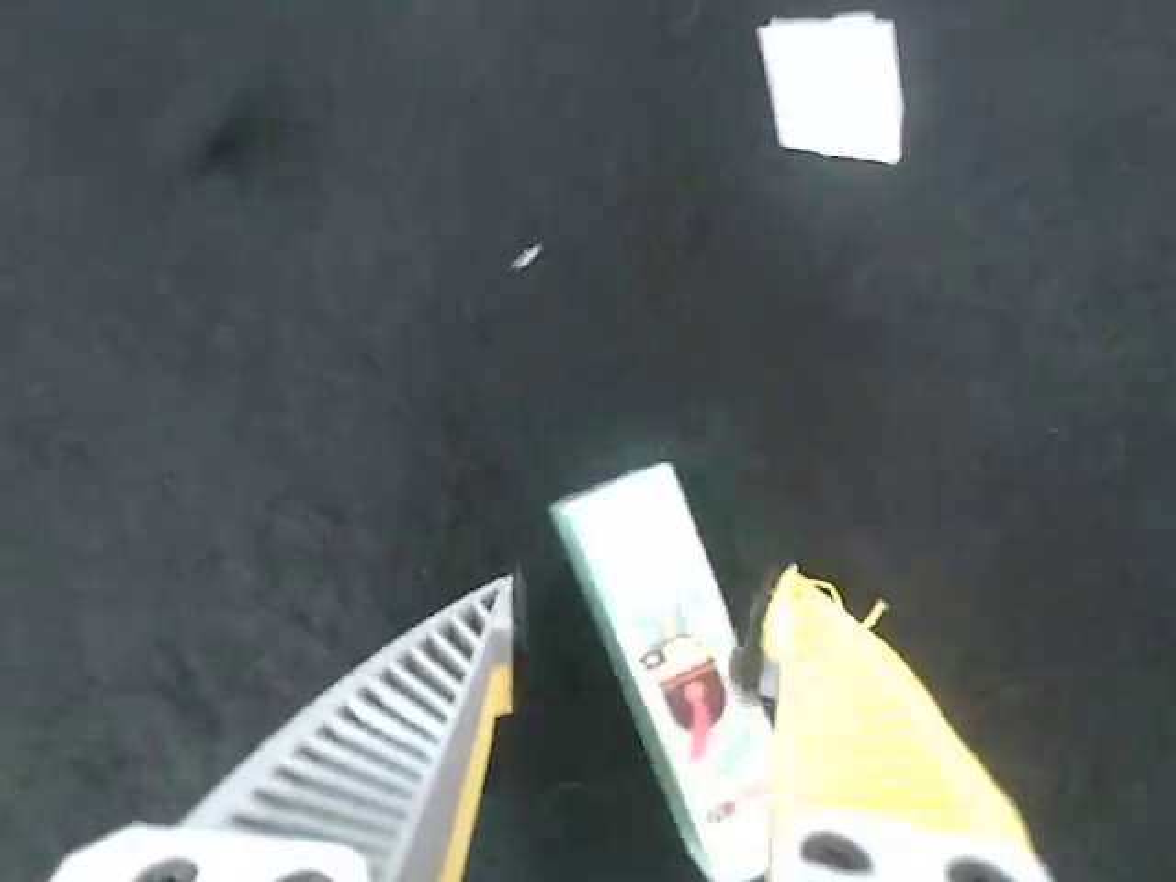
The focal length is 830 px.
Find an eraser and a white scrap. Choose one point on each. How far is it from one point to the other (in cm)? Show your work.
Eraser: pixel (673, 673), depth ≈ 12.8 cm
White scrap: pixel (836, 87), depth ≈ 14.7 cm
Offset across the image ≈ 10.2 cm
Depth offset = 14.7 - 12.8 = 1.9 cm
Total distance = √(offset across the image² + depth offset²) = √(10.2² + 1.9²) = 10.4 cm
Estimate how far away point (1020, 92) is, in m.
0.152
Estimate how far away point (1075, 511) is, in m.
0.151
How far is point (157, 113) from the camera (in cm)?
13.1
